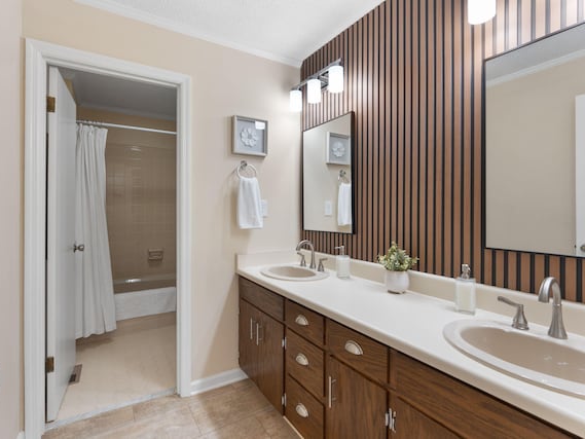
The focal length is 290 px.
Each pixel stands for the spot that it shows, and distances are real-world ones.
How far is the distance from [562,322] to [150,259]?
12.7 feet

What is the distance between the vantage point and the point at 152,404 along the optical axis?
1881 mm

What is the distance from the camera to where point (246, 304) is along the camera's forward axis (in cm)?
208

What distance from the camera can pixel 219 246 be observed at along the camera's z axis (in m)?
2.11

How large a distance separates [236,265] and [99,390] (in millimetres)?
1257

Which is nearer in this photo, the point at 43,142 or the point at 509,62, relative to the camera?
the point at 509,62

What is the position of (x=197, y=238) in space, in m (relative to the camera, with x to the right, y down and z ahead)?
(-0.66, 0.13, 2.03)

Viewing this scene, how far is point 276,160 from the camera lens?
2333 millimetres

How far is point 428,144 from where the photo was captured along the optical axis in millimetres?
1510

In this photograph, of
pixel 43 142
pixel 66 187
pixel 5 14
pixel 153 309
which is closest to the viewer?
pixel 5 14

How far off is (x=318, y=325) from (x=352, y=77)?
5.25 ft

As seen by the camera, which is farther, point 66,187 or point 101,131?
point 101,131

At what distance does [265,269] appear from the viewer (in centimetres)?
212

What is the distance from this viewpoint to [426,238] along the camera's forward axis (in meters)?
1.53

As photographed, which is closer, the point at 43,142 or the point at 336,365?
the point at 336,365

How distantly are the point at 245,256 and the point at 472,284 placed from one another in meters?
1.46

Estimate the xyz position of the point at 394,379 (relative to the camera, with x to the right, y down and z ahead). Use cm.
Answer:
(35, 56, 101)

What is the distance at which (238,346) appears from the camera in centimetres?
220

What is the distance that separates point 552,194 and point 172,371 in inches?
99.9

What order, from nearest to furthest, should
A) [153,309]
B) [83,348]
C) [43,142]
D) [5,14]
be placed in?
[5,14] → [43,142] → [83,348] → [153,309]

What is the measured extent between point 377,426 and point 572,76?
1.45 metres

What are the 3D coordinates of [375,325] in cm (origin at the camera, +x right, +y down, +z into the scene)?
(31, 40, 109)

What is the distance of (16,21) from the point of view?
1420 millimetres
